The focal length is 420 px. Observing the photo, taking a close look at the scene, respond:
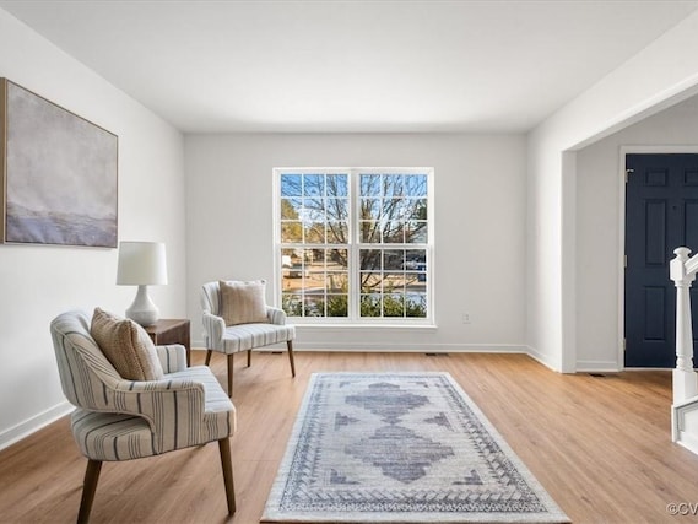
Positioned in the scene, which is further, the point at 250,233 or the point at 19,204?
the point at 250,233

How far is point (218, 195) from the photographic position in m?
4.87

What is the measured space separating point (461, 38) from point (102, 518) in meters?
3.23

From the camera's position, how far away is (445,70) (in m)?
3.17

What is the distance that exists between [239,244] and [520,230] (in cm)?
326

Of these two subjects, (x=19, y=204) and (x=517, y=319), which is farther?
(x=517, y=319)

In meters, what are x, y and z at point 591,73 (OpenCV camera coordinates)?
(1.88, -1.46, 3.23)

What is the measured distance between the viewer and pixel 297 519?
1.76 meters

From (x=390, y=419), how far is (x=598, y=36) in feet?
9.34

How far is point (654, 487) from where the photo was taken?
2001 millimetres

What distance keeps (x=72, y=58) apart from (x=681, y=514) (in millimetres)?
4441

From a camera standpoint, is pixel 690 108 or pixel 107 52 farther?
pixel 690 108

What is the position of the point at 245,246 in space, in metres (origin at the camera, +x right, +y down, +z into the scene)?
(-1.20, -0.19, 4.86)

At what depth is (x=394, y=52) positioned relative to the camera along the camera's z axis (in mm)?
2877

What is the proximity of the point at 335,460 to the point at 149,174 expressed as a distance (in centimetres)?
325

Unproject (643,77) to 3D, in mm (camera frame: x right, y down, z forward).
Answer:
(2013, -1258, 2846)

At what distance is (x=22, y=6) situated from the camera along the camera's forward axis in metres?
2.40

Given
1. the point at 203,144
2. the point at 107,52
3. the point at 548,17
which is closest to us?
the point at 548,17

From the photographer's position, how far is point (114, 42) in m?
2.79

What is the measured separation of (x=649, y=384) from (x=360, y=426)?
2.71 metres

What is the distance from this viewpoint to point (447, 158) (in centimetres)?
483

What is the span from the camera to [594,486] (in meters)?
2.01

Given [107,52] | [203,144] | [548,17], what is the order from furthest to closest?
[203,144] > [107,52] > [548,17]
